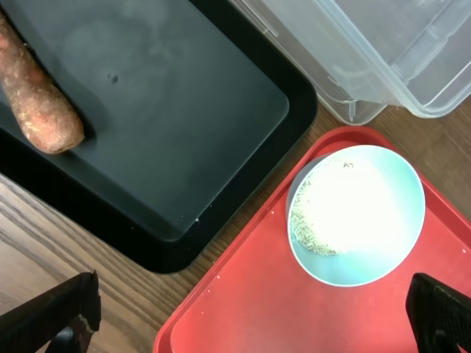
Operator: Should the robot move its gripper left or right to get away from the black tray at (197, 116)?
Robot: Right.
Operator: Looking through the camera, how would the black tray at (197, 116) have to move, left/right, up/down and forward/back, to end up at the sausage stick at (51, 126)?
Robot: Left by 8.9 centimeters; down by 1.5 centimeters; back by 4.8 centimeters.
